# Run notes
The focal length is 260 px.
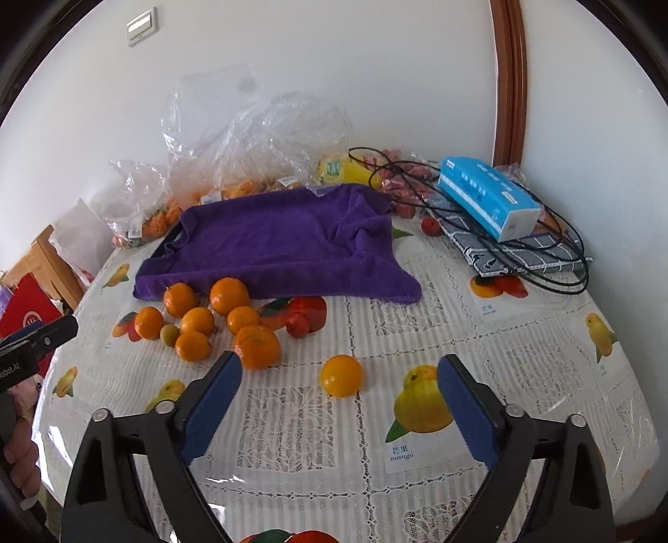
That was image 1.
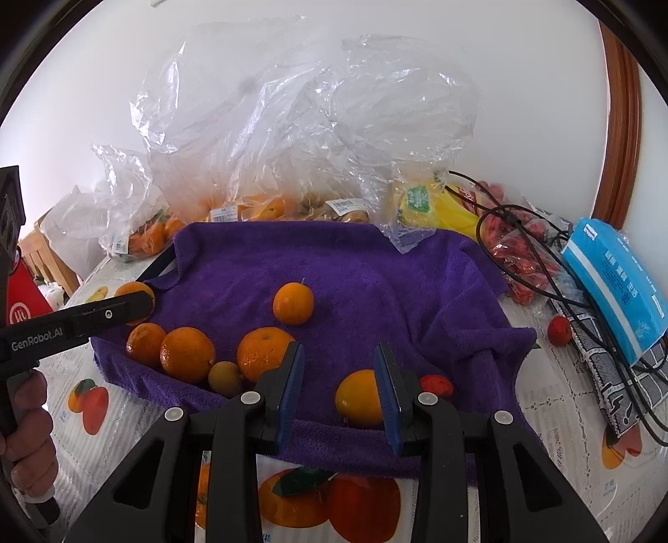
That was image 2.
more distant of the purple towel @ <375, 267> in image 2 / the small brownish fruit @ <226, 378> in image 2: purple towel
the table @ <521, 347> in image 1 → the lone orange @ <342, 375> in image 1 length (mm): 179
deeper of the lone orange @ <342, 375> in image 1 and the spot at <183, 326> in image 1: spot at <183, 326> in image 1
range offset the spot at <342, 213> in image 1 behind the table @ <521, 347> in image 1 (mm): 188
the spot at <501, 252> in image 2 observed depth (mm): 217
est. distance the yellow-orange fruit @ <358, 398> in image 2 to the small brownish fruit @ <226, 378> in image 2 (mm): 87
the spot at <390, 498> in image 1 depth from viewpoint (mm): 131
